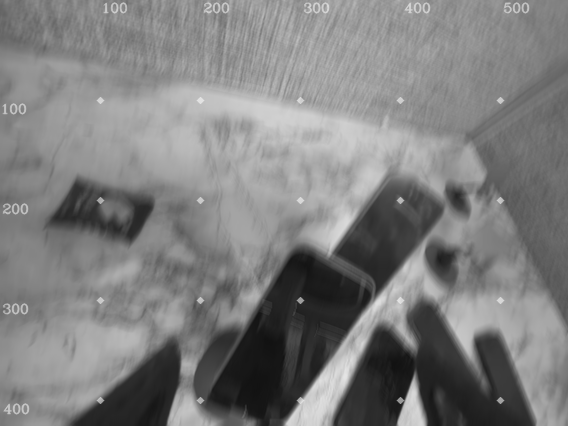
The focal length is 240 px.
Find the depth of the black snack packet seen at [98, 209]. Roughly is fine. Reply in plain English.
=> About 10 inches.
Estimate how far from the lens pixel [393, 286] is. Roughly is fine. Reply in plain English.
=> About 15 inches from the camera.
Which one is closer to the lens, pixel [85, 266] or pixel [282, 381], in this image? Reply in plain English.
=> That's pixel [282, 381].
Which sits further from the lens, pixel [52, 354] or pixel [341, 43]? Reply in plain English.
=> It would be pixel [341, 43].
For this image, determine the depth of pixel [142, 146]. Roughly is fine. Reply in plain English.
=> Depth: 13 inches.
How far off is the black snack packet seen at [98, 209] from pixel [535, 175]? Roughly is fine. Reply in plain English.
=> Roughly 37 inches in a straight line.
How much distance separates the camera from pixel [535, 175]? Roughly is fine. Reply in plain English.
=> Looks like 24 inches.
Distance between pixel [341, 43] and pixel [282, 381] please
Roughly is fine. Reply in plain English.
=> My estimate is 19 inches.
